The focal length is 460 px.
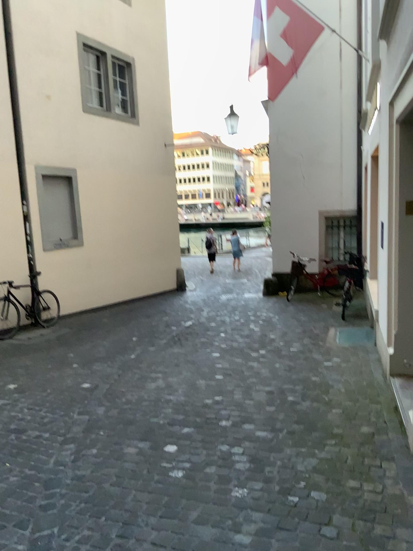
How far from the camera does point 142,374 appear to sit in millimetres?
4746

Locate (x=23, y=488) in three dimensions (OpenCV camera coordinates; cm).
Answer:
(-108, 130, 270)

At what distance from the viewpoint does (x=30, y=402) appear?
4129 millimetres

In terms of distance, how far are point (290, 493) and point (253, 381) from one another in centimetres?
194

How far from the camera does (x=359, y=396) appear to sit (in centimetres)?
381

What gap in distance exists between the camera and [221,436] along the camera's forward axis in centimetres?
317

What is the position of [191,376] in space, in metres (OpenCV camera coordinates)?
(-0.14, 1.08, 4.59)

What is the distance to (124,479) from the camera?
2.69m

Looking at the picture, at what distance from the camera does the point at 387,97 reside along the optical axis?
3896mm

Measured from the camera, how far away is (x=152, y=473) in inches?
107

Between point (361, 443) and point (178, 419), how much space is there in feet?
4.42

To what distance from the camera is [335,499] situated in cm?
234

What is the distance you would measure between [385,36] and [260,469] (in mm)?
3354

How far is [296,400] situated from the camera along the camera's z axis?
3.80 meters

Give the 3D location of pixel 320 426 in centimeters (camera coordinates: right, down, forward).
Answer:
(82, 112, 327)

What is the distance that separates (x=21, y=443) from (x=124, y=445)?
2.63 ft
